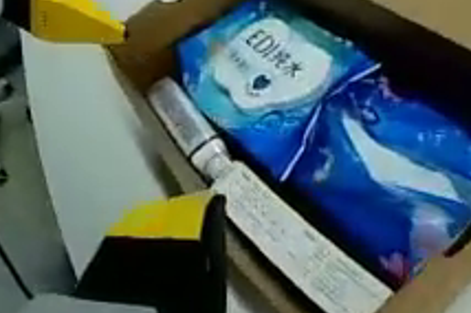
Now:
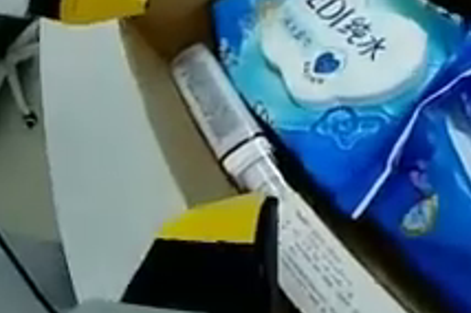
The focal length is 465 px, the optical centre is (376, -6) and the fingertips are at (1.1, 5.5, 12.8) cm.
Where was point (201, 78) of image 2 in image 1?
[170, 100]
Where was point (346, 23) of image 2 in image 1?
[274, 54]
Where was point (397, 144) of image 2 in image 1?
[307, 129]
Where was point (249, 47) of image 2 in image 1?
[205, 77]
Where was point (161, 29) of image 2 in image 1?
[138, 65]
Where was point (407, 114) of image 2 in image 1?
[313, 109]
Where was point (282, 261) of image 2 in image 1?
[234, 205]
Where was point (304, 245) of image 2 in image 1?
[247, 194]
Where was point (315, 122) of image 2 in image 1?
[254, 122]
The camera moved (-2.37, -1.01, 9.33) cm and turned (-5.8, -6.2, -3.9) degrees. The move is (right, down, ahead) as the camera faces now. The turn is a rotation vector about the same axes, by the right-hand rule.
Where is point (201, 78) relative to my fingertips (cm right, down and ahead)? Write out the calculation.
In image 1: (170, 100)
Lens distortion: too large to triangulate
Estimated depth: about 25.4 cm
Right of the camera: about -10.2 cm
Down from the camera: about 4.9 cm
Offset = (right, down, depth) - fingertips = (-10.2, 4.9, 25.4) - (1.1, 5.5, 12.8) = (-11.3, -0.6, 12.6) cm
Is that point where the fingertips would close? no
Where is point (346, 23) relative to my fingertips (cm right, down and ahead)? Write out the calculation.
In image 1: (274, 54)
Lens distortion: too large to triangulate
Estimated depth: about 25.1 cm
Right of the camera = (x - centre x) * depth / focal length = (346 - 376) * 25.1 / 465 = -1.6 cm
Down from the camera = (y - centre y) * depth / focal length = (23 - (-6)) * 25.1 / 465 = 1.6 cm
Offset = (right, down, depth) - fingertips = (-1.6, 1.6, 25.1) - (1.1, 5.5, 12.8) = (-2.7, -3.9, 12.3) cm
Is that point where the fingertips would close? no
